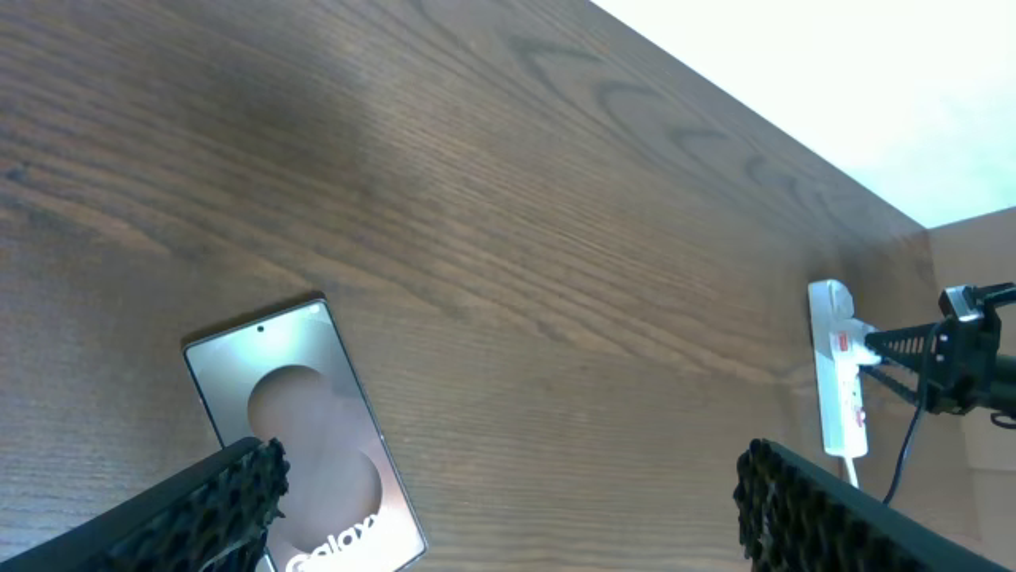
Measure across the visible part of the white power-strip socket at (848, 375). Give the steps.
True size ≈ 20.4 cm
Edges: (839, 282), (857, 457)
Size in the image = √((857 − 839)² + (457 − 282)²) = 176 px
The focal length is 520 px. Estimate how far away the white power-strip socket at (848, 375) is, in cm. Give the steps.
Distance from the camera = focal length × true size ÷ size in the image = 520 × 20.4 ÷ 176 = 60.3 cm
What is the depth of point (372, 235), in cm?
33.4
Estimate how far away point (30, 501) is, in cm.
22.2
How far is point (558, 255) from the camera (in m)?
0.421
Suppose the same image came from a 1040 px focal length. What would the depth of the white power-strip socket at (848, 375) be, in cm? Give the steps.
Distance from the camera = focal length × true size ÷ size in the image = 1040 × 20.4 ÷ 176 = 120.5 cm
